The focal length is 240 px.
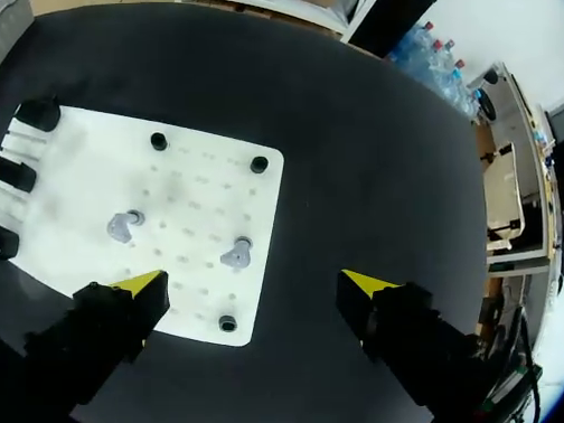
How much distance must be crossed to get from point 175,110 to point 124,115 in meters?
0.048

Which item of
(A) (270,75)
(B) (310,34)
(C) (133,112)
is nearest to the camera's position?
(C) (133,112)

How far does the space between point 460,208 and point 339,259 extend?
0.224m

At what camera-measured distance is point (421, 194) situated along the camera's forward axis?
0.244m

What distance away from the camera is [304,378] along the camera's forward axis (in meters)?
0.173

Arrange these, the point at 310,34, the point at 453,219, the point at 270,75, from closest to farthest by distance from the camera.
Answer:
the point at 270,75 < the point at 310,34 < the point at 453,219

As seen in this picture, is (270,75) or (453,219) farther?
(453,219)

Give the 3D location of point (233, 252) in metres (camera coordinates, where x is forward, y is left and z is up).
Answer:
(0.136, 0.028, -0.024)

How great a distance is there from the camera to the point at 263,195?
18.1cm

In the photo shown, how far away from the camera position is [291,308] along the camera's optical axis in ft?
0.589

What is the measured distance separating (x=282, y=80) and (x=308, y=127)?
5.8 cm

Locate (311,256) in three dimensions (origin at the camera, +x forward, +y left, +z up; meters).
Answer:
(0.191, -0.024, -0.037)

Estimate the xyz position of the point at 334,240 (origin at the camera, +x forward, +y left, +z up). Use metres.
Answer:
(0.200, -0.045, -0.025)

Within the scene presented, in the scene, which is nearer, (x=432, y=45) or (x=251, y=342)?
(x=251, y=342)

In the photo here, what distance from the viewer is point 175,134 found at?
0.545 feet

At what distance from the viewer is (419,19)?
95.7cm

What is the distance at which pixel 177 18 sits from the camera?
7.47 inches

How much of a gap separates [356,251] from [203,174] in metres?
0.146

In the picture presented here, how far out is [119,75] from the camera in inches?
6.38

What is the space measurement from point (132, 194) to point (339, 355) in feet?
0.730

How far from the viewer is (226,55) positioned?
198mm

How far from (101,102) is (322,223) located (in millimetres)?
233

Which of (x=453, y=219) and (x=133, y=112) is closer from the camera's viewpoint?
(x=133, y=112)
